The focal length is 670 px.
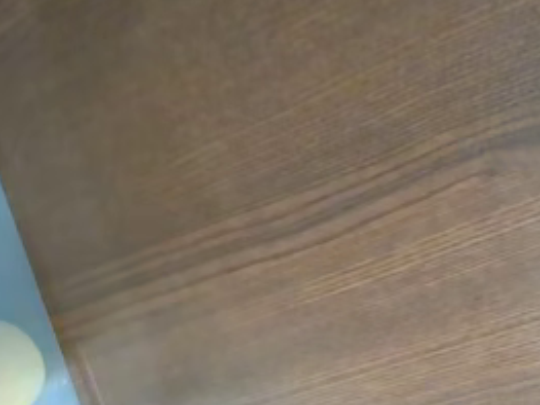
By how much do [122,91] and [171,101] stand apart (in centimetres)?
2.9

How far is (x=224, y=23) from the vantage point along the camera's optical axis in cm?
33.0

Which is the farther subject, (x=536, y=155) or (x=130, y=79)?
(x=130, y=79)

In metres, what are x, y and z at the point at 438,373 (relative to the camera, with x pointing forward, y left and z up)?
(0.342, -0.085, -0.085)

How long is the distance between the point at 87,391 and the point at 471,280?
0.237 metres

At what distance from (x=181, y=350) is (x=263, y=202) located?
0.102 metres

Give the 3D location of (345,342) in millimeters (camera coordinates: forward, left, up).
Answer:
(353, -40, -72)

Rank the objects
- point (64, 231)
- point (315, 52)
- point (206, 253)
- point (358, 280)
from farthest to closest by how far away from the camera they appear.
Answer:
point (64, 231)
point (206, 253)
point (358, 280)
point (315, 52)

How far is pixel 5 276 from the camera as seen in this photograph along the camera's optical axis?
0.378 m

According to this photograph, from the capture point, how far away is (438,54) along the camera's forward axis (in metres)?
0.302

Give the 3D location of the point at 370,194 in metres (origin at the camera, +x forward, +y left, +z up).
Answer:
(0.329, -0.050, 0.005)

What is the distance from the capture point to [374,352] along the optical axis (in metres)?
0.350

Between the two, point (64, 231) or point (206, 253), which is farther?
point (64, 231)

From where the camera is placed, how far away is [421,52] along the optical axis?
30.4 centimetres

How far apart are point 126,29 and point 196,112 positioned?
57 millimetres

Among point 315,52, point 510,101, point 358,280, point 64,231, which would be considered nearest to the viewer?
point 510,101

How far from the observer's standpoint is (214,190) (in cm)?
35.4

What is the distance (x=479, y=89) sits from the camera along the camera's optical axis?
0.987 feet

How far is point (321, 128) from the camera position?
0.328m

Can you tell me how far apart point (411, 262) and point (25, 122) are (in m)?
0.227

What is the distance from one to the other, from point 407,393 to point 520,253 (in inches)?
3.71

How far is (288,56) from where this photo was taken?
32.4 centimetres

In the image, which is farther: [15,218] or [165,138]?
[15,218]
